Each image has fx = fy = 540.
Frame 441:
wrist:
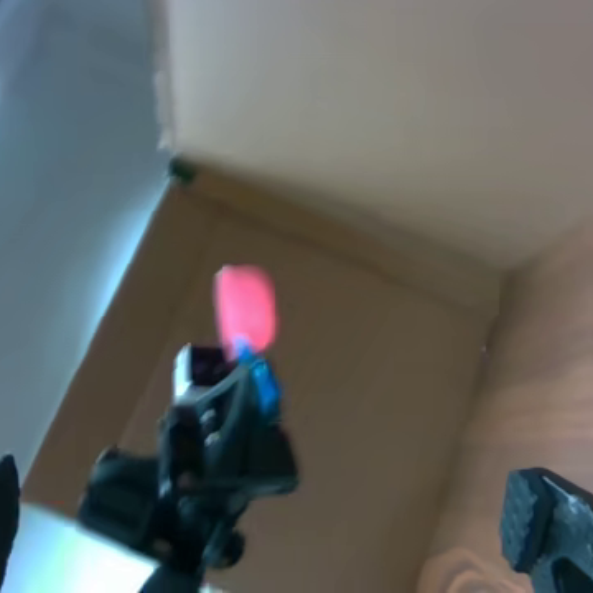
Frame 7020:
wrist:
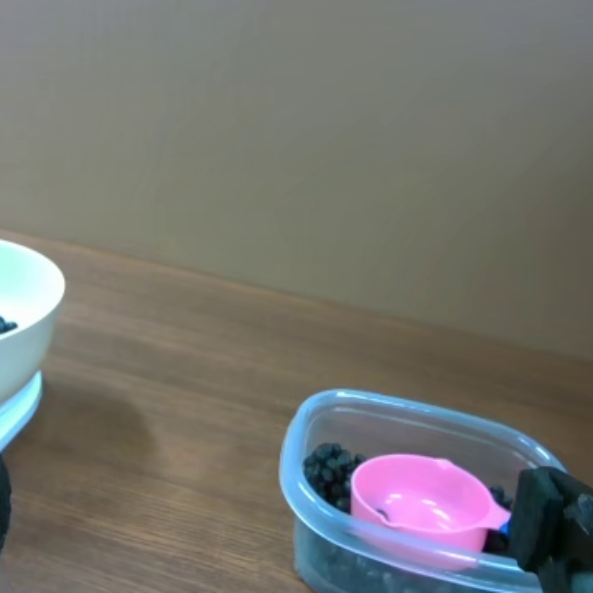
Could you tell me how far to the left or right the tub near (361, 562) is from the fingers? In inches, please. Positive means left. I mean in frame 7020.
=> -1.7
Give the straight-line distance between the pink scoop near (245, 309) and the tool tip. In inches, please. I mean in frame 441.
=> 11.8
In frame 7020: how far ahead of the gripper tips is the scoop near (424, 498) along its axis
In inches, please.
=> 6.3
